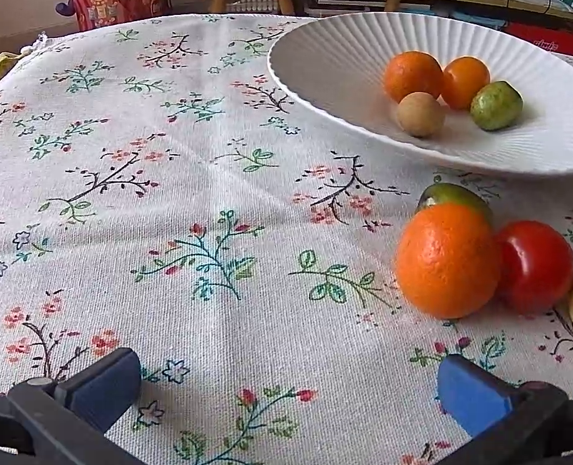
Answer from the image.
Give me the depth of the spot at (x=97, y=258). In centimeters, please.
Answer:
18.8 centimeters
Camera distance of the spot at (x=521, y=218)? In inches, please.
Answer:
8.2 inches
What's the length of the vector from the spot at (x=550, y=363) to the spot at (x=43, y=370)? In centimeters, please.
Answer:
18.7 centimeters
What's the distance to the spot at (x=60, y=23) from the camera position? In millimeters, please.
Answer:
1305 millimeters
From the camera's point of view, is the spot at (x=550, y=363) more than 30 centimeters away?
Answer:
nope
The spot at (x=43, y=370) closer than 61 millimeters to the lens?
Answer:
nope
